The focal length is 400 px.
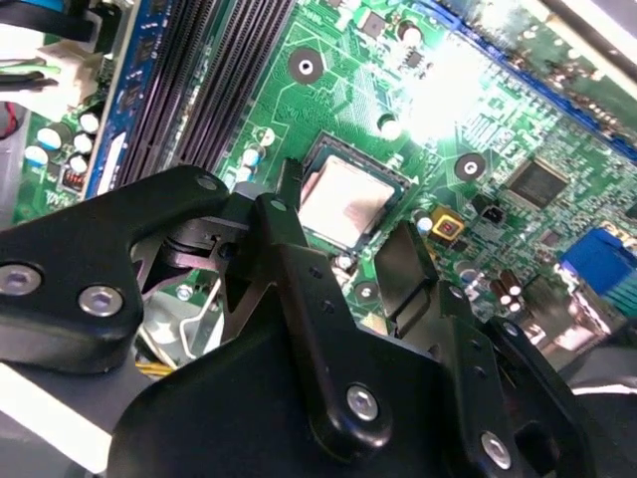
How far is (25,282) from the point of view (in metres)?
0.06

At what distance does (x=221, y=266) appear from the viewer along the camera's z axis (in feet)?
0.35

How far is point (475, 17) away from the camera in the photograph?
0.10 meters

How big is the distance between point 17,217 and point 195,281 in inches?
3.14

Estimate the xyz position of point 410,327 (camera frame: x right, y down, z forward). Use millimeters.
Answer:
(28, 27, 118)

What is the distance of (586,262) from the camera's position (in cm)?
17.0

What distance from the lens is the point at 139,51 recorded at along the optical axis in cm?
11.1

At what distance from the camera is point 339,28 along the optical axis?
0.13 meters

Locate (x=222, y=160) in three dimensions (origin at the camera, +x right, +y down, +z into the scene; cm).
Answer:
(-3.7, -3.0, 15.5)

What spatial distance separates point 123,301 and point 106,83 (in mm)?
106

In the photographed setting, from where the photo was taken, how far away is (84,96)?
0.416 ft

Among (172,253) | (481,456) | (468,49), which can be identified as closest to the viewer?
(481,456)

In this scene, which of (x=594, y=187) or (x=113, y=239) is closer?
(x=113, y=239)

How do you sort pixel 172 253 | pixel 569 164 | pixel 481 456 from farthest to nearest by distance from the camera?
pixel 569 164
pixel 172 253
pixel 481 456

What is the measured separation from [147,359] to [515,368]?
0.17 meters

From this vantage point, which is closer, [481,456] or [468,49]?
[481,456]

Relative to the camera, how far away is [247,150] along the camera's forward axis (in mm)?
150

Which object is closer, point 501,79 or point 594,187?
point 501,79

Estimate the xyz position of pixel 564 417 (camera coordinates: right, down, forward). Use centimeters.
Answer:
(5.8, 4.2, 9.1)

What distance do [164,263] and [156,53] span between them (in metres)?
0.07

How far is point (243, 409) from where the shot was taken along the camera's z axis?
0.198 ft

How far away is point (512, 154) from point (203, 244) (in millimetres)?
123

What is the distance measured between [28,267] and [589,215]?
19.7cm
